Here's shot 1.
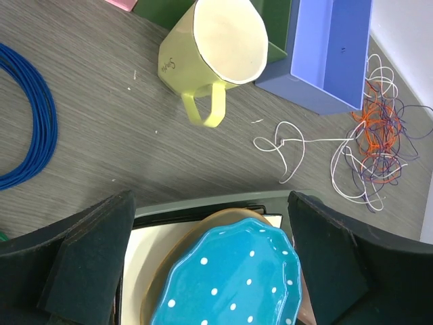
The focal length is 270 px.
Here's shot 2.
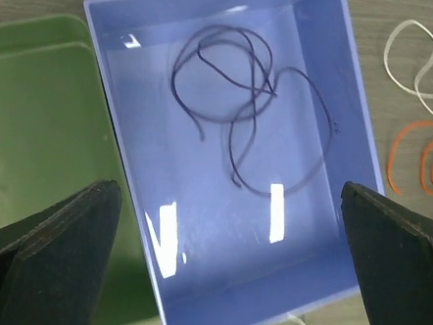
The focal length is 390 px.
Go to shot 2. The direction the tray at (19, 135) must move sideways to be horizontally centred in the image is right.
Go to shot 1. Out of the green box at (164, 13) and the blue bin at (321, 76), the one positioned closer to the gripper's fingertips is the green box.
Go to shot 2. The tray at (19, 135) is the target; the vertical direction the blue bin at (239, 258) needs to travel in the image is up.
